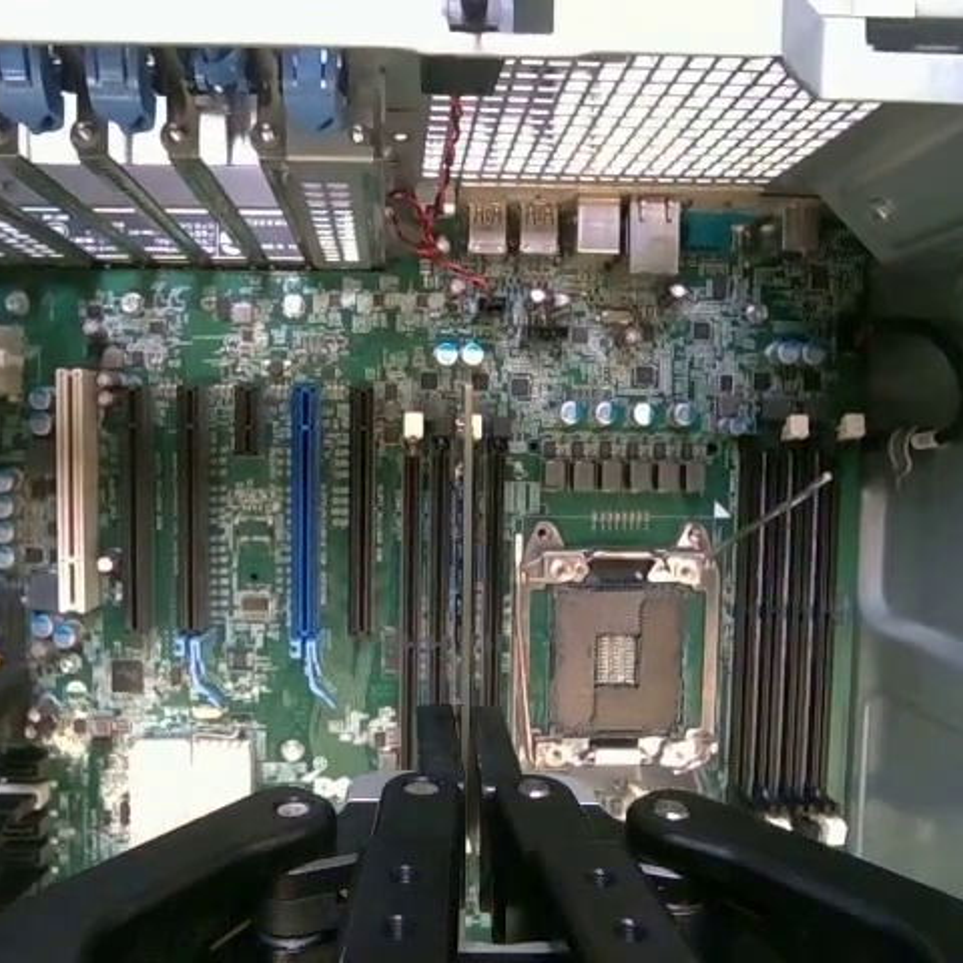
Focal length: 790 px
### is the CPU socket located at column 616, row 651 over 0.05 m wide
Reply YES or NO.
YES.

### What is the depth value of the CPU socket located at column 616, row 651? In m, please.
0.29 m.

